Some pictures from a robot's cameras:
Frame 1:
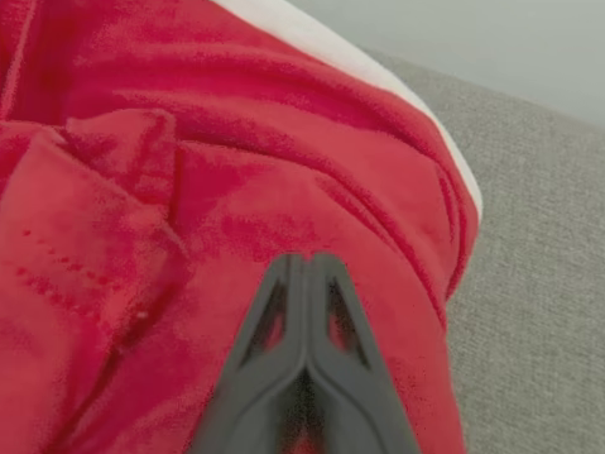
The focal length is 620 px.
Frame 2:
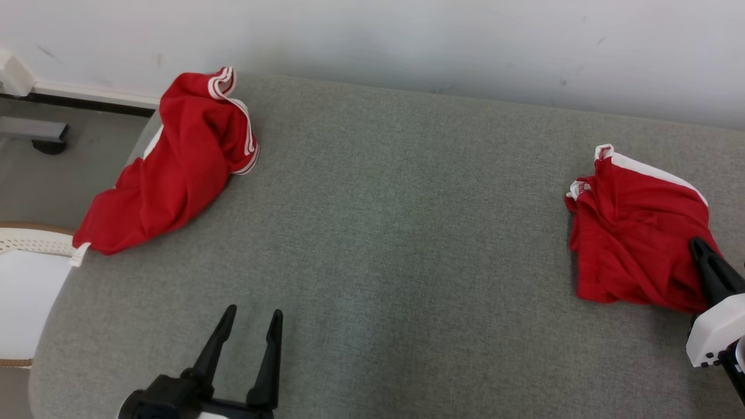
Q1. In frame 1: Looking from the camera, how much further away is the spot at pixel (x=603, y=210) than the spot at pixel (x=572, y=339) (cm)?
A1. 4.9

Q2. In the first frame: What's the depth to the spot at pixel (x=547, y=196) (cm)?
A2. 24.0

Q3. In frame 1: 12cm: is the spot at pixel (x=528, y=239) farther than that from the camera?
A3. yes

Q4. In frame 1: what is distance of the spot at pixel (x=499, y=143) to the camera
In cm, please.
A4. 25.9

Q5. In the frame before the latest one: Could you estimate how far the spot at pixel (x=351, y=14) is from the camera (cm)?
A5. 42.9

